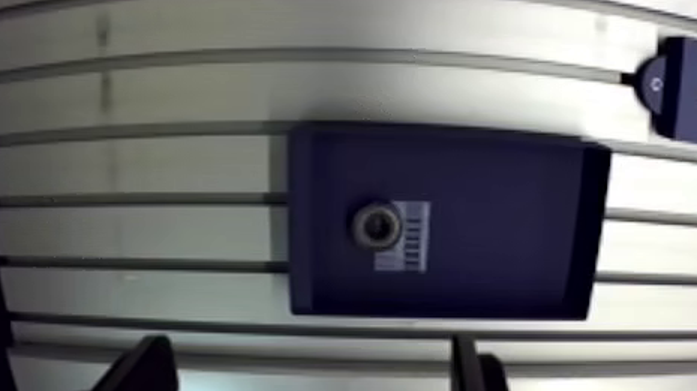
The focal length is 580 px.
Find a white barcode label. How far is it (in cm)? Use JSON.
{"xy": [402, 259], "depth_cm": 40.1}
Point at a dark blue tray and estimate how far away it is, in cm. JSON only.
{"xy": [499, 191], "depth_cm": 38.7}
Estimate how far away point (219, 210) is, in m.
0.386
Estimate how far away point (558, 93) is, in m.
0.370
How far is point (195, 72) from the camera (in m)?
0.349
